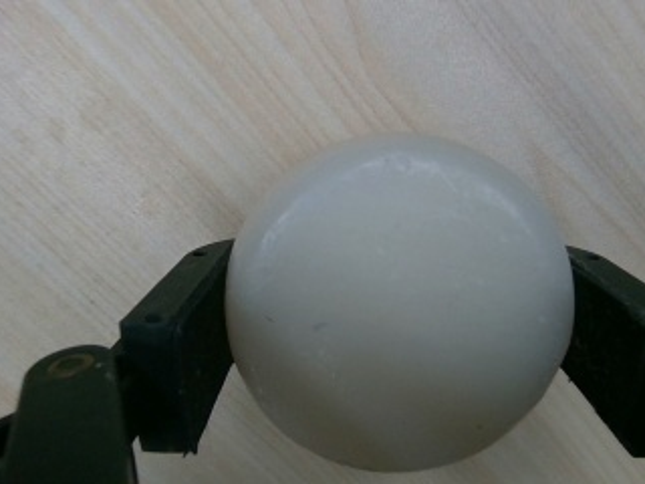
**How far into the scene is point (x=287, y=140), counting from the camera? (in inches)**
4.5 in

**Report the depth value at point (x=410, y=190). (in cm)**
7.4 cm

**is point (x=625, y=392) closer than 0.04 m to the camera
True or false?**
false

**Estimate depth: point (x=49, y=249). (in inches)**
4.7 in

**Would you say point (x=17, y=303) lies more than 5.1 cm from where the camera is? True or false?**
true

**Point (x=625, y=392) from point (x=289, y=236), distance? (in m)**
0.062 m

